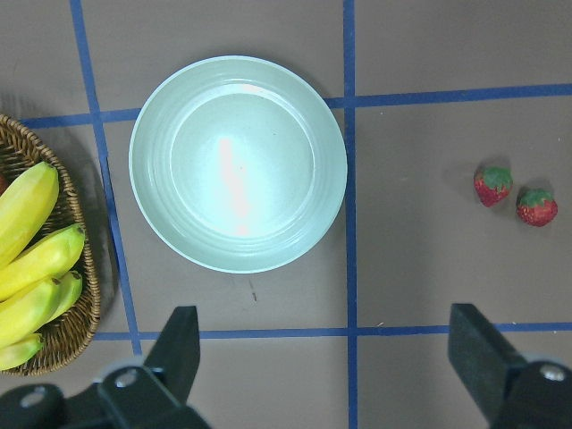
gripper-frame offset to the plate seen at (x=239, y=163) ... Left 6.7 centimetres, then up 3.6 centimetres, then forward 24.1 centimetres.
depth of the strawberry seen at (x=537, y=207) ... 36.8 centimetres.
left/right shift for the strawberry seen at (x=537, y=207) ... Right 19.9 centimetres.
